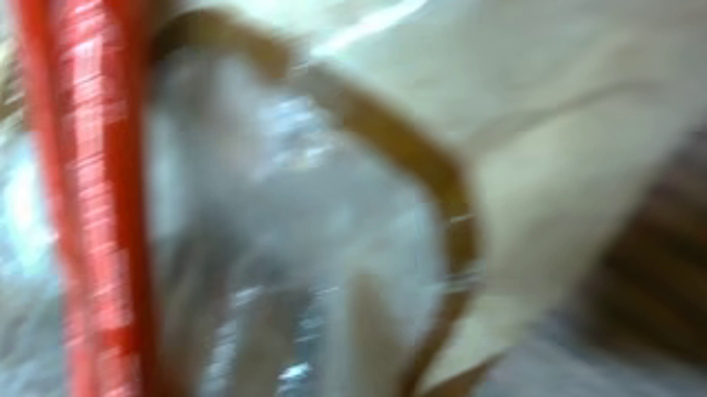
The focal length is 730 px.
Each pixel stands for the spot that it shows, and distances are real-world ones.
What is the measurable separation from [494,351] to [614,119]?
1.64 inches

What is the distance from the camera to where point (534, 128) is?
0.279 feet

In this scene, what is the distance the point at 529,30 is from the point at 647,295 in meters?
0.043

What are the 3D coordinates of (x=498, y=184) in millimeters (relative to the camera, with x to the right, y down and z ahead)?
(17, -2, 90)

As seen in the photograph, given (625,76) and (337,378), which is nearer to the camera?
(625,76)

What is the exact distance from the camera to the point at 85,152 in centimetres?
9.7

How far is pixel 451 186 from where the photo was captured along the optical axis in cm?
9.0

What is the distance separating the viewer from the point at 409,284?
3.95 inches

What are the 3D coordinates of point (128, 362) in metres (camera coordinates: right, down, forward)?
(-0.033, 0.024, 0.103)

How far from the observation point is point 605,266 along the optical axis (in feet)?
0.333

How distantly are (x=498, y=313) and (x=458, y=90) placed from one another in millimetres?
38

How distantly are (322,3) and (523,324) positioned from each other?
0.056 m

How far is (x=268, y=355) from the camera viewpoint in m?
0.107

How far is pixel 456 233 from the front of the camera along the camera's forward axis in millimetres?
95

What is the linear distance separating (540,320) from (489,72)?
44 mm

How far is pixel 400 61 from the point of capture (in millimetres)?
80

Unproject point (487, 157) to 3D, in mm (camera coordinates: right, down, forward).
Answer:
(15, -5, 88)

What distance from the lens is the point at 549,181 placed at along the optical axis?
9.1cm

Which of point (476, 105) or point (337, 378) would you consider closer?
point (476, 105)
